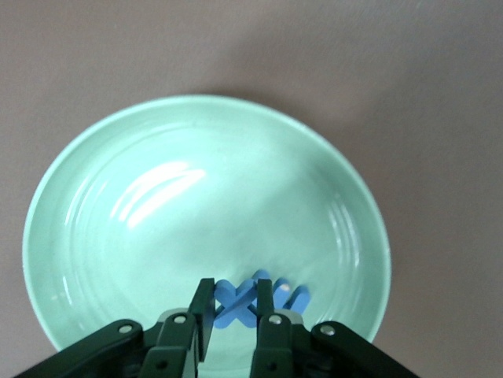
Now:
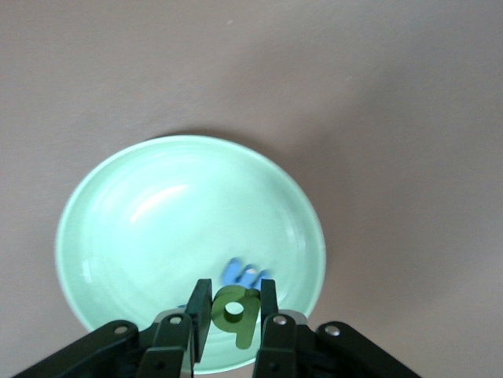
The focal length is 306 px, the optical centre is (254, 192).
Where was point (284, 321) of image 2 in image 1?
on the gripper
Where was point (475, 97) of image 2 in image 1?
out of view
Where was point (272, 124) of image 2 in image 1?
[310, 82]
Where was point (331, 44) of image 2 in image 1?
out of view
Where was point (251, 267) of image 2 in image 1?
[283, 281]
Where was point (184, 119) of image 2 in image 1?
[190, 81]
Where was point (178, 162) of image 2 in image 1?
[184, 139]
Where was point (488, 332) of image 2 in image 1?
out of view
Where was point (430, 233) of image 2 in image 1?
out of view
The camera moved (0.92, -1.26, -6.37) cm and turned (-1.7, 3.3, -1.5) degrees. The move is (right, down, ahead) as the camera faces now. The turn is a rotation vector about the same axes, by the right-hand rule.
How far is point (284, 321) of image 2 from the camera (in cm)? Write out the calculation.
In image 1: it moves with the camera, so can't triangulate
Depth by eye: about 11.7 cm
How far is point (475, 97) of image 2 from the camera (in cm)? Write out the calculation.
In image 1: out of view, so can't triangulate
Depth by eye: about 22.8 cm
